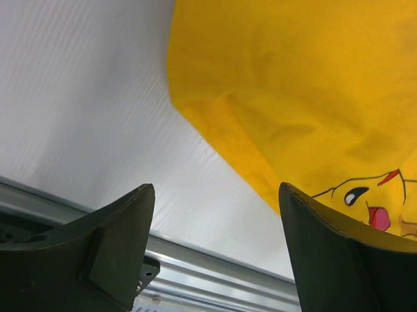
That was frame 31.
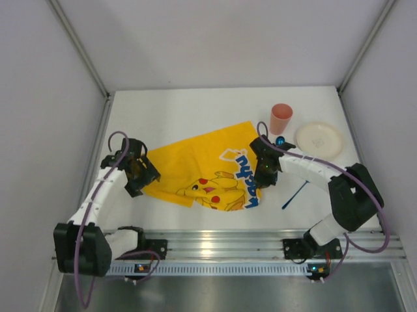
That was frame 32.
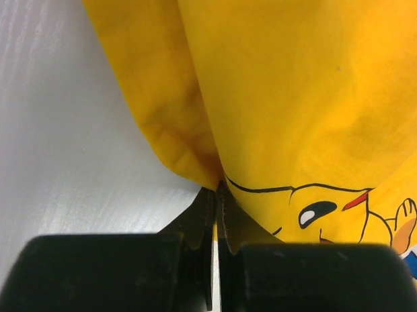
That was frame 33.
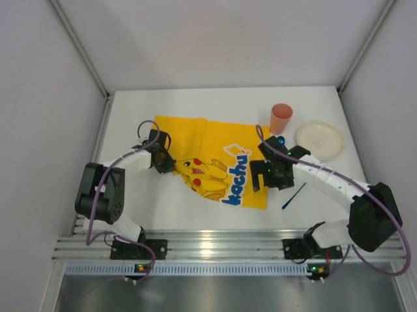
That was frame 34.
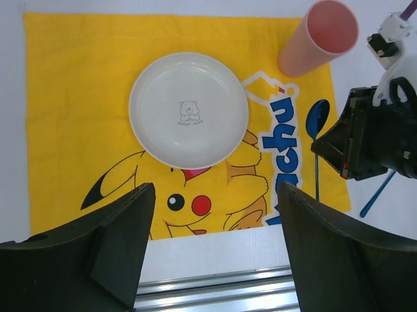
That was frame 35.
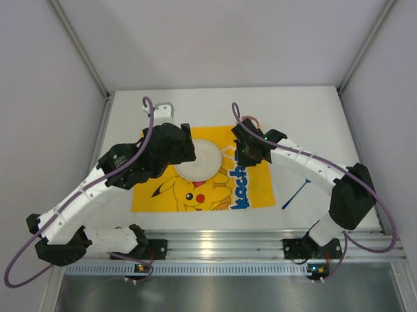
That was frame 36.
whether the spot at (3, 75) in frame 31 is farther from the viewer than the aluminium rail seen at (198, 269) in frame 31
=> no
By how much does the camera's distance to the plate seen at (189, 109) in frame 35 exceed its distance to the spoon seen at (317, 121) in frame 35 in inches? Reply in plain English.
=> How much farther the plate seen at (189, 109) in frame 35 is than the spoon seen at (317, 121) in frame 35 from the camera: 3.4 in.
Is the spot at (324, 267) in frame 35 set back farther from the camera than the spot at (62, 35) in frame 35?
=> no
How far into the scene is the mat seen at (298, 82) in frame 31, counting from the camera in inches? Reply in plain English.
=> The distance from the camera to the mat seen at (298, 82) in frame 31 is 7.7 in.
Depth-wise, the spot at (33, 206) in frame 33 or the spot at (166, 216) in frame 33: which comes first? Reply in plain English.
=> For the spot at (33, 206) in frame 33 versus the spot at (166, 216) in frame 33, closer to the camera is the spot at (33, 206) in frame 33.
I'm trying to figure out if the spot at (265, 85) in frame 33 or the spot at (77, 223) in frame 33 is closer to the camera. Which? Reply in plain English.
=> Looking at the spot at (265, 85) in frame 33 and the spot at (77, 223) in frame 33, the camera sits closer to the spot at (265, 85) in frame 33.
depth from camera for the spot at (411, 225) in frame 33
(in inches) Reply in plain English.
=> The distance from the camera to the spot at (411, 225) in frame 33 is 8.8 in.
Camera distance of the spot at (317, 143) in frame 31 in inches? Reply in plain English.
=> The camera is separated from the spot at (317, 143) in frame 31 by 9.0 in.
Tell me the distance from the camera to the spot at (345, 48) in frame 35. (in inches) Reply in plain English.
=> Along the camera's viewing axis, the spot at (345, 48) in frame 35 is 15.6 in out.
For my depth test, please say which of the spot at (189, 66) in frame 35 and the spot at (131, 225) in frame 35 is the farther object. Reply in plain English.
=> In terms of distance to the camera, between the spot at (189, 66) in frame 35 and the spot at (131, 225) in frame 35 the larger belongs to the spot at (189, 66) in frame 35.
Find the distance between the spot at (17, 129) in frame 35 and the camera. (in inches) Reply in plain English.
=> The spot at (17, 129) in frame 35 is at a depth of 16.2 in.
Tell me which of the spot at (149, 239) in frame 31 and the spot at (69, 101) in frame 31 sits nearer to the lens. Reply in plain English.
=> Looking at the spot at (149, 239) in frame 31 and the spot at (69, 101) in frame 31, the camera sits closer to the spot at (69, 101) in frame 31.
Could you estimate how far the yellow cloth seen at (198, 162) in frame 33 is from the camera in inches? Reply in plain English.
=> The depth of the yellow cloth seen at (198, 162) in frame 33 is 5.2 in.
